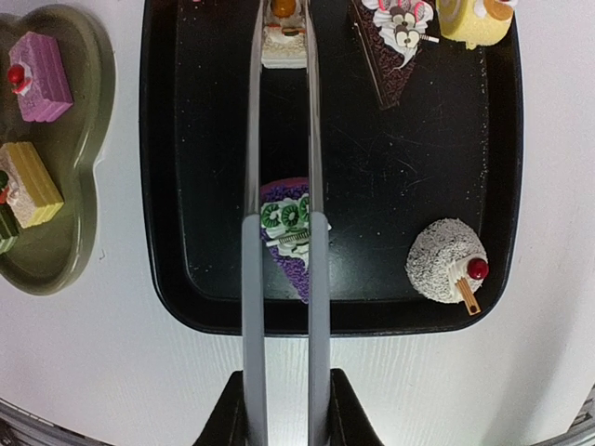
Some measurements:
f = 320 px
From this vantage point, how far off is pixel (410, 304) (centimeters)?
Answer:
Close to 21.1 cm.
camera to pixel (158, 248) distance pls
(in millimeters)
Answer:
193 mm, roughly.
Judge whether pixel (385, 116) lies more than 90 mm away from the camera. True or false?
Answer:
true
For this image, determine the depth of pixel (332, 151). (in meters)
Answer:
It's about 0.195 m away.
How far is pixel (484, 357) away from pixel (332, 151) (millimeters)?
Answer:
215 mm or so.
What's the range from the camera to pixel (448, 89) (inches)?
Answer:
Pixel (448, 89) sits about 7.1 in away.
